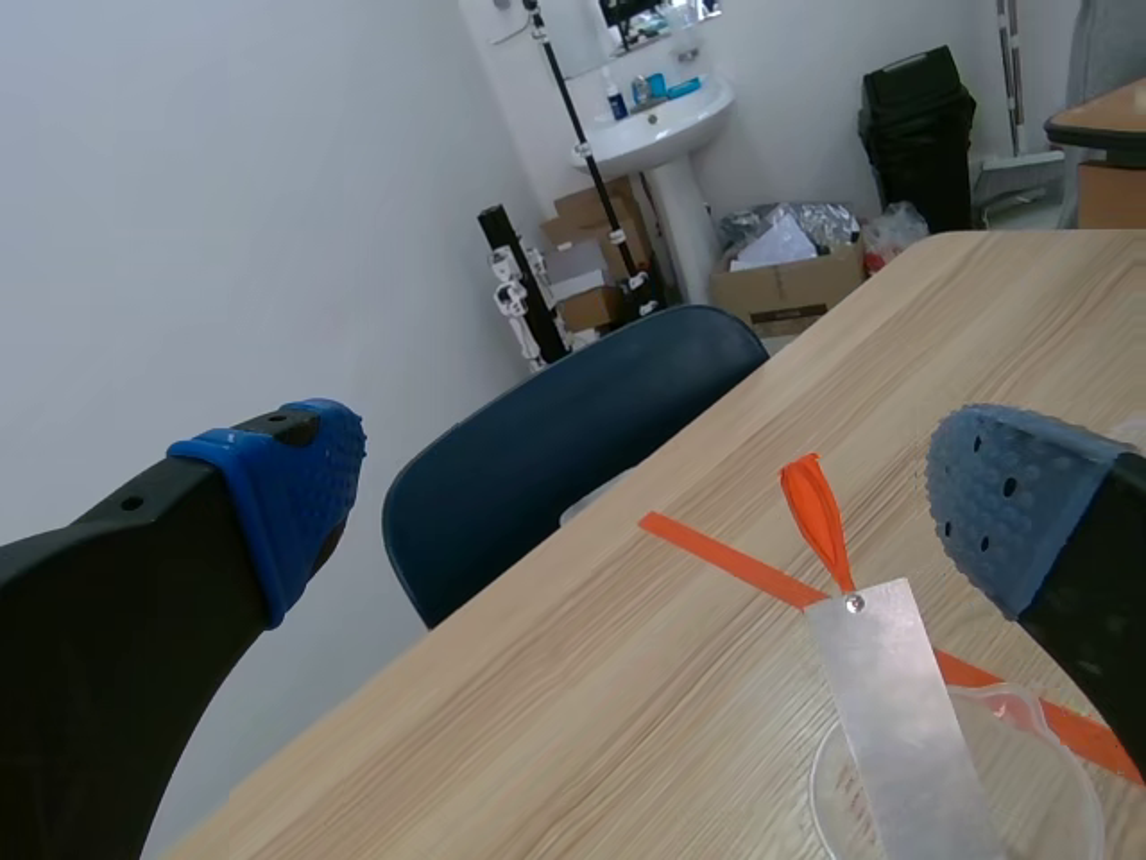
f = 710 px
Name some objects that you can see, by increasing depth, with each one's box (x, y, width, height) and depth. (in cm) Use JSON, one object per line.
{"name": "silver metal bookmark", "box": [806, 580, 200, 280], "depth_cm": 28.0}
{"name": "clear plastic lid", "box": [809, 684, 296, 176], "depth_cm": 31.4}
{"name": "dark blue chair", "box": [381, 306, 387, 321], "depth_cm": 69.1}
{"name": "black trash bin", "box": [860, 47, 116, 186], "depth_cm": 221.2}
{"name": "clear plastic bag", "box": [863, 202, 66, 72], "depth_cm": 233.2}
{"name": "white pedestal sink", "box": [586, 75, 148, 228], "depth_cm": 234.0}
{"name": "black tripod", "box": [523, 0, 140, 310], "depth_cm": 234.6}
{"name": "clear plastic bag", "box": [718, 202, 142, 52], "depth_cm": 238.1}
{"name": "cardboard box", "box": [709, 242, 156, 95], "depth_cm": 238.1}
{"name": "cardboard box", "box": [559, 287, 66, 44], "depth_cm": 249.4}
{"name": "blue bottle", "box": [602, 66, 27, 56], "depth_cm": 256.7}
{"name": "cardboard box", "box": [555, 177, 99, 101], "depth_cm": 262.9}
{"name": "cardboard box", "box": [541, 210, 109, 70], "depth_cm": 267.9}

